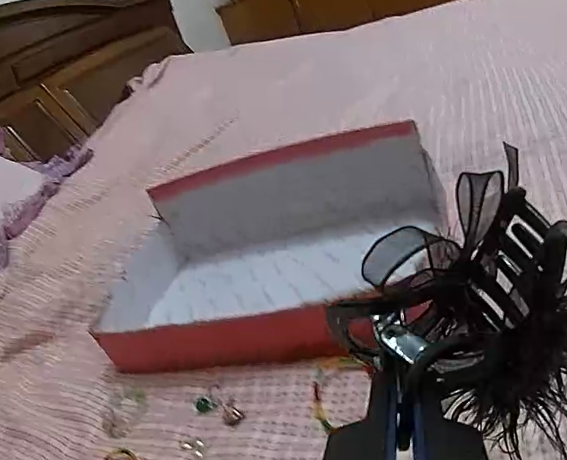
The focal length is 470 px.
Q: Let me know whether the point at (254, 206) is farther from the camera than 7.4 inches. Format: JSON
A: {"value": true}
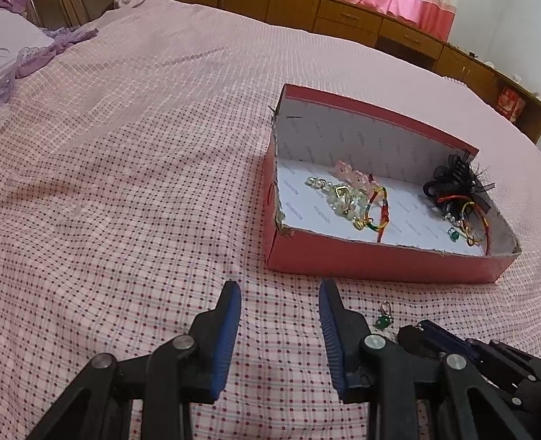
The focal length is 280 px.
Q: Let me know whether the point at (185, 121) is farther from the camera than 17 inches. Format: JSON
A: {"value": false}
